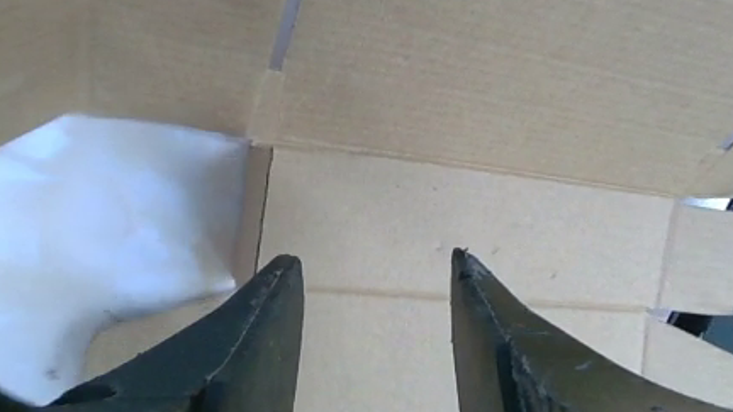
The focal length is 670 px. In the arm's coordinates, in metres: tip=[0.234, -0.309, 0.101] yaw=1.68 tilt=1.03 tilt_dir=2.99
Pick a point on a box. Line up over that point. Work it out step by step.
Box: pixel (450, 44)
Spot straight below the gripper: (282, 266)
Error right in the image ≈ 0.039 m
Error up in the image ≈ 0.067 m
Image right, in the arm's axes = (cos(yaw), sin(yaw)) = (cos(1.68), sin(1.68)) = (-0.109, 0.994)
Image up, in the arm's axes = (-sin(yaw), cos(yaw)) = (-0.994, -0.109)
Move = error right × image right + error up × image up = 0.039 × (-0.109, 0.994) + 0.067 × (-0.994, -0.109) = (-0.071, 0.031) m
Goal = tip + move = (0.234, -0.309) + (-0.071, 0.031) = (0.163, -0.278) m
Length of the move = √((-0.071)² + 0.031²) = 0.077 m
Lined up before moving (within 0.02 m)? 0.077 ≥ 0.02, so no
